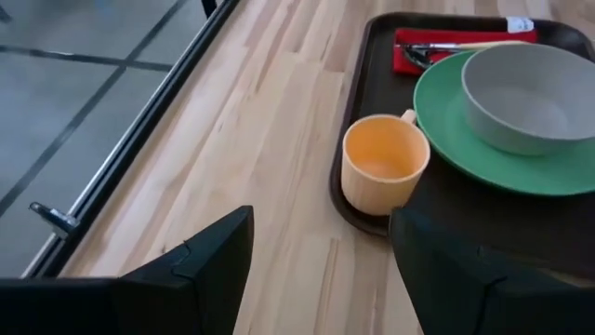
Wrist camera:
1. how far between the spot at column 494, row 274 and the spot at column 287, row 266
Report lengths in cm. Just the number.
29
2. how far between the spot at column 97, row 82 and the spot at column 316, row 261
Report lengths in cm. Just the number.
231
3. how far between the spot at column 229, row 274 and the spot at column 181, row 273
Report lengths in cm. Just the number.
2
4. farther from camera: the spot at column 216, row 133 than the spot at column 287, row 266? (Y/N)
Y
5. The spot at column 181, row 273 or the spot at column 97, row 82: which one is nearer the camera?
spot at column 181, row 273
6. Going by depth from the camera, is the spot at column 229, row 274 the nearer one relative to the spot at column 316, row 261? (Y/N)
Y
